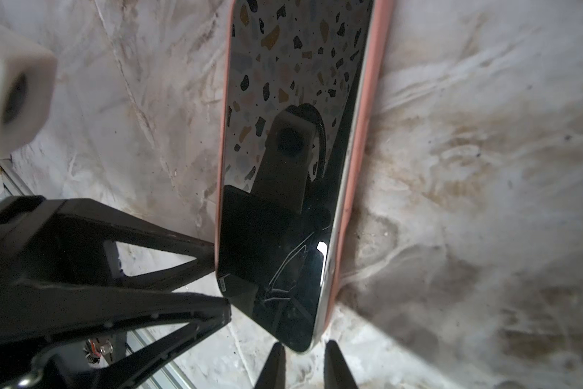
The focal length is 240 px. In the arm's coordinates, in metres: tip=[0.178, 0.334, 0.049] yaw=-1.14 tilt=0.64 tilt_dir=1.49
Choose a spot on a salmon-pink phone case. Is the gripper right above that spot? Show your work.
Salmon-pink phone case: at (328, 58)
Where the gripper would land: (324, 330)
Gap right in the picture ~ 0.002 m
Gap up in the picture ~ 0.103 m
Picture right, in the arm's axes = (cos(yaw), sin(yaw)) = (cos(-1.14), sin(-1.14)) = (0.418, -0.909)
Picture up, in the arm's axes = (-sin(yaw), cos(yaw)) = (0.909, 0.418)
Move = gap right * picture right + gap up * picture up = 0.002 * (0.418, -0.909) + 0.103 * (0.909, 0.418) = (0.094, 0.041) m
New position = tip + move = (0.178, 0.334) + (0.094, 0.041) = (0.272, 0.375) m
Distance to move = sqrt(0.094**2 + 0.041**2) = 0.103 m
Lined up (within 0.02 m)? 0.103 >= 0.02, so no
